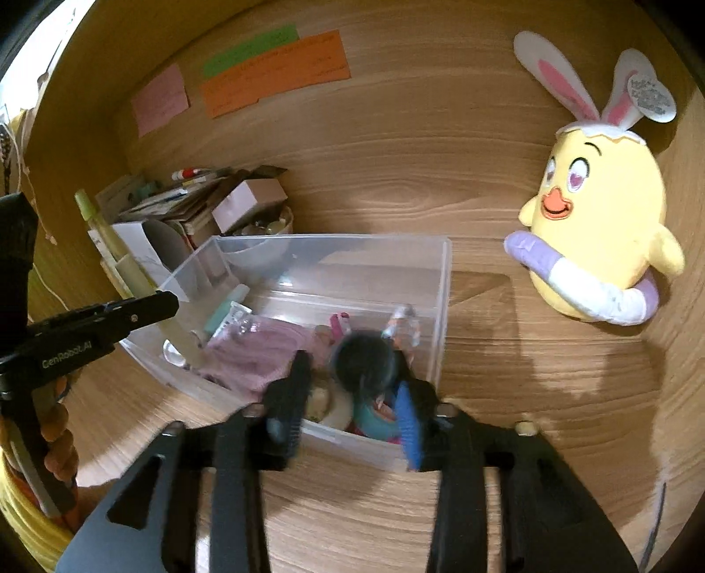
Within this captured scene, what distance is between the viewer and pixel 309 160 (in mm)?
307

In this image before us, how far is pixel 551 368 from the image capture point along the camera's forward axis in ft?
0.554

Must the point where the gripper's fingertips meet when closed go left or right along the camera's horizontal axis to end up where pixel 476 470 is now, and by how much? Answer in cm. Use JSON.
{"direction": "right", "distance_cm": 3.1}

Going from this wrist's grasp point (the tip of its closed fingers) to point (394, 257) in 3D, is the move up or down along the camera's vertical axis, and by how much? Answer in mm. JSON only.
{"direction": "up", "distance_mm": 66}

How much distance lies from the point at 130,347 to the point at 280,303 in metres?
0.167

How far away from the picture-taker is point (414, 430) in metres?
0.073

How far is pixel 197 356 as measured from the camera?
18.9 centimetres

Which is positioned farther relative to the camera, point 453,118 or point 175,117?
point 175,117

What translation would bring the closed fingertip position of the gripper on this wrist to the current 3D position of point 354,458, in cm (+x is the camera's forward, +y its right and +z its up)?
(2.0, 0.3, -6.8)

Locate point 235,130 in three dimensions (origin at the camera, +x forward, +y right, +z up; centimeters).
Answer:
(29.7, -15.0, 21.8)

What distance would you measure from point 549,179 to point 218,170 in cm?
40.0

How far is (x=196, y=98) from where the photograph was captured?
0.267 metres

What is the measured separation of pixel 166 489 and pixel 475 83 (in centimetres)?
34.7

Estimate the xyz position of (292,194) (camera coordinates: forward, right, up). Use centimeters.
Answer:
(34.6, -7.3, 13.2)

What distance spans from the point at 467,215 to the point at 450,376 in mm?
201

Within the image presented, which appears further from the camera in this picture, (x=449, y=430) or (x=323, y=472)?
(x=323, y=472)

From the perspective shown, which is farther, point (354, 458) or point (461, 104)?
point (461, 104)

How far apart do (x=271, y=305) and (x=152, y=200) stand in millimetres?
234

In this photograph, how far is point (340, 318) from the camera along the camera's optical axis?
0.832ft

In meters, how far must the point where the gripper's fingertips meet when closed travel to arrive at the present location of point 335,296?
0.155

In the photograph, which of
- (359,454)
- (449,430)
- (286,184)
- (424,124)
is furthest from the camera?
(286,184)

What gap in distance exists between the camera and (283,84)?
9.60 inches

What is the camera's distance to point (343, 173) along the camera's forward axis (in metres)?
0.309

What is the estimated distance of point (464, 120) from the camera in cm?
22.6

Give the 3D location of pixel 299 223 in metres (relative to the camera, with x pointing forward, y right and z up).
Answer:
(0.371, -0.067, 0.098)

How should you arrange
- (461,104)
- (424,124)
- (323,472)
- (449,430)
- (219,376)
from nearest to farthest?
(449,430), (323,472), (219,376), (461,104), (424,124)

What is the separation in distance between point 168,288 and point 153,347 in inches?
2.40
